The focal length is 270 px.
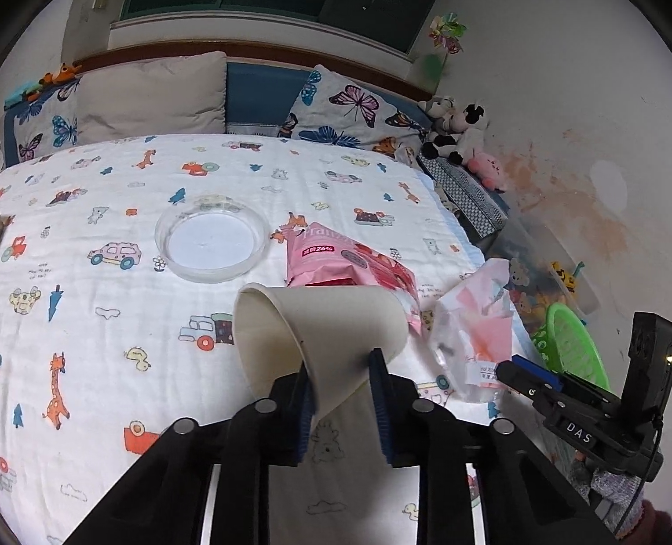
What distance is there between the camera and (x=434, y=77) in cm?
130.2

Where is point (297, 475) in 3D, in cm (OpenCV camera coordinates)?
(-2.2, 11.1, 11.7)

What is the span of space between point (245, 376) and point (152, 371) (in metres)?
0.06

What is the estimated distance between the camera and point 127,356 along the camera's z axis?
0.13 m

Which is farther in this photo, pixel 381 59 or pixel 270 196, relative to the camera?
pixel 381 59

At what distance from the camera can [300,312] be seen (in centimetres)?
11.3

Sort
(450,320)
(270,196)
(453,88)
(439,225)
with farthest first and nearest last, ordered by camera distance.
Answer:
(453,88) > (439,225) > (270,196) > (450,320)

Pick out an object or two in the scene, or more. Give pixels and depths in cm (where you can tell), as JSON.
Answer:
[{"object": "white paper cup", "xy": [315, 335], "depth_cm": 10.9}, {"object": "clear round plastic lid", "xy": [211, 244]}, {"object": "pink snack packet", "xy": [346, 261], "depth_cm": 17.7}]

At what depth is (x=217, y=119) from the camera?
2.593 feet

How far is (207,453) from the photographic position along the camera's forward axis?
60mm

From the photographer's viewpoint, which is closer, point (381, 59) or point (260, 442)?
point (260, 442)

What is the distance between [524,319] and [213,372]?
870mm

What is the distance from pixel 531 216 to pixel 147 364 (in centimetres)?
125.4

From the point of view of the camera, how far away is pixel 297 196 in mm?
289

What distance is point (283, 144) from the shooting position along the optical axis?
37.6 centimetres

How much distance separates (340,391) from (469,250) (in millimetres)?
300

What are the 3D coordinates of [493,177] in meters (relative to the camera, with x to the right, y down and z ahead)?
(0.673, -0.421, 0.973)

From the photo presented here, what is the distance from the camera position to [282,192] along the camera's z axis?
0.939 ft
